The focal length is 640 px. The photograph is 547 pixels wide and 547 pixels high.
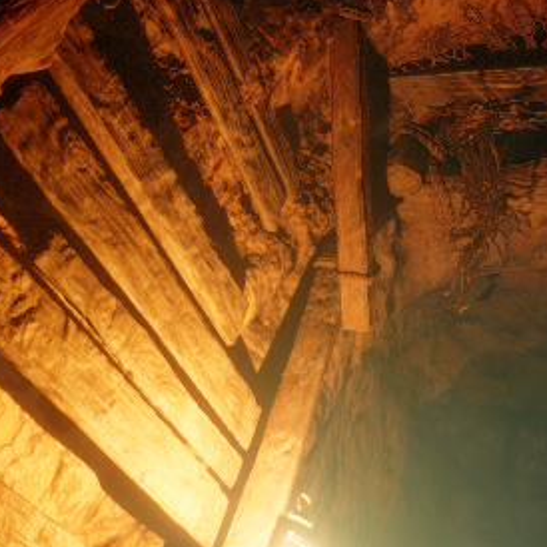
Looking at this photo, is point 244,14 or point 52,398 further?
point 244,14

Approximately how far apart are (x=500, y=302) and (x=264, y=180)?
3.67 metres

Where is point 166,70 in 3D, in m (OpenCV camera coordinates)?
(-0.51, -0.98, 2.92)

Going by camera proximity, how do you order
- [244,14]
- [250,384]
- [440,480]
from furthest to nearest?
1. [440,480]
2. [250,384]
3. [244,14]

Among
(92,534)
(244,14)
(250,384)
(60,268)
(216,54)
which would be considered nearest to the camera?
(60,268)

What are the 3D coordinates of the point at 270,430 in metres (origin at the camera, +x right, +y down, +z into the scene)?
(-0.04, 0.77, 3.53)

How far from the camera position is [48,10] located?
5.04 ft

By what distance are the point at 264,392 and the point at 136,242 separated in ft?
5.80

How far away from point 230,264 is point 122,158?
4.04 ft

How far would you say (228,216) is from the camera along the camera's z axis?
3540 millimetres

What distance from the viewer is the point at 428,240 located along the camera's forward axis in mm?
5281

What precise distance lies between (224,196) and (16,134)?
1.67 meters

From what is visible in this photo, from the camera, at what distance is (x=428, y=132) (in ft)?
14.1

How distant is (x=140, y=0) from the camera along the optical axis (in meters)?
2.79

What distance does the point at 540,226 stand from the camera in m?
4.17

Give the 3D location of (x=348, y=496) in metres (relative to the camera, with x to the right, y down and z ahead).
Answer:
(0.58, 1.79, 5.94)

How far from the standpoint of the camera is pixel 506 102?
13.3 ft

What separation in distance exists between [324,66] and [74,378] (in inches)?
91.8

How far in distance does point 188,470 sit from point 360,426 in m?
3.33

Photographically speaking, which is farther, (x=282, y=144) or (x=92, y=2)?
(x=282, y=144)

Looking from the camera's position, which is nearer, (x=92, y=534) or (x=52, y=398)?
(x=52, y=398)

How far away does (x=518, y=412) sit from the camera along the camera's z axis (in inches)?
347

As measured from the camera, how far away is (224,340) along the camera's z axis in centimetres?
333
